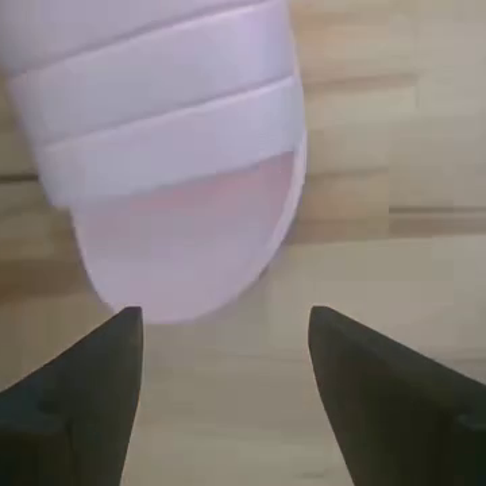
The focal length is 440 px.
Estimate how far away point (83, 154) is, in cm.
14.9
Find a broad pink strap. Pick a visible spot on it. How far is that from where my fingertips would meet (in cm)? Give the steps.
Where the fingertips would meet: at (232, 319), depth ≈ 10.9 cm
Broad pink strap: at (208, 141), depth ≈ 14.4 cm
Forward = object depth − fingertip depth = 14.4 − 10.9 = 3.5 cm
Right of the fingertips ≈ -0.5 cm
Down from the fingertips ≈ -5.3 cm
Straight-line distance = √(forward² + right² + down²) = √(3.5² + (-0.5)² + (-5.3)²) = 6.4 cm
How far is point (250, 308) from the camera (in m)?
0.194
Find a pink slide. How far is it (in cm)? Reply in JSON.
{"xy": [157, 87], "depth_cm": 13.6}
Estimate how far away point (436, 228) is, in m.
0.168
